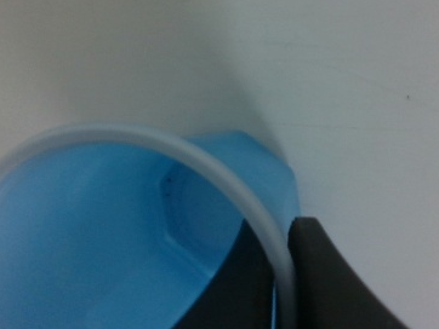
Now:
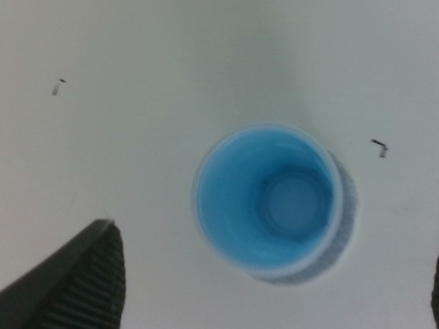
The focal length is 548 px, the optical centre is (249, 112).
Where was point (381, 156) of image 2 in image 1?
out of view
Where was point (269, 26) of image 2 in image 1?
out of view
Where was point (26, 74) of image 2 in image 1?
out of view
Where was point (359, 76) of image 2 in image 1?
out of view
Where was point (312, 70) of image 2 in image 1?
out of view
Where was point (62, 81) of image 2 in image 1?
out of view
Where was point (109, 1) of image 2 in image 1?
out of view
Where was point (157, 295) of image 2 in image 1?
out of view
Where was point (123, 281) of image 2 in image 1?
on the gripper
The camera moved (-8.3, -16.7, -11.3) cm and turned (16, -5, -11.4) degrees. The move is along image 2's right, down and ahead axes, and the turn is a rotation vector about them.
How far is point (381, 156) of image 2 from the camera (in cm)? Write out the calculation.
In image 1: out of view, so can't triangulate
Depth by eye ≈ 33.4 cm
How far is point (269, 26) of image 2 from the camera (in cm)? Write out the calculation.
In image 1: out of view, so can't triangulate
Depth by eye ≈ 36.2 cm
